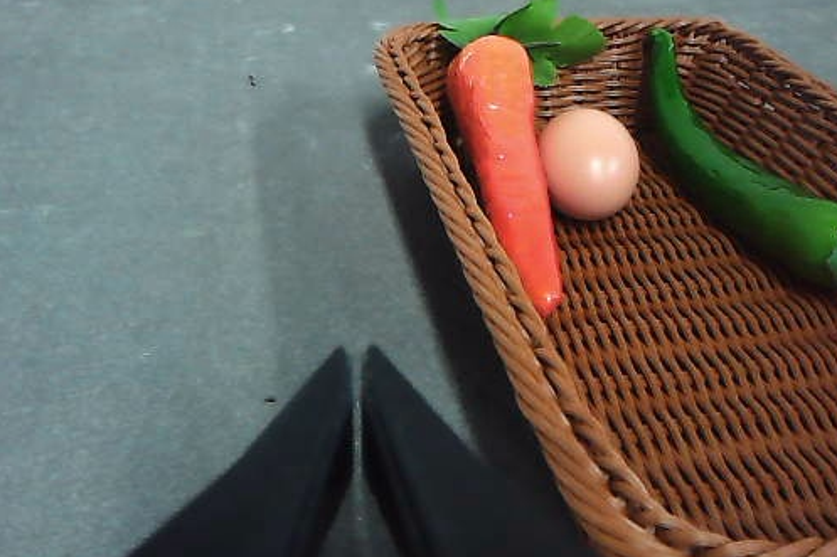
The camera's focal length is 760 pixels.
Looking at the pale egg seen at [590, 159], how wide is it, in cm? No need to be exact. 4 cm.
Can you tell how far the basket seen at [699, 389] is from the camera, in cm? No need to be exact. 26 cm.
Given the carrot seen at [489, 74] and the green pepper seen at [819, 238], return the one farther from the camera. The carrot.
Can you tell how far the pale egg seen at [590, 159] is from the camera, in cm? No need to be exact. 32 cm.
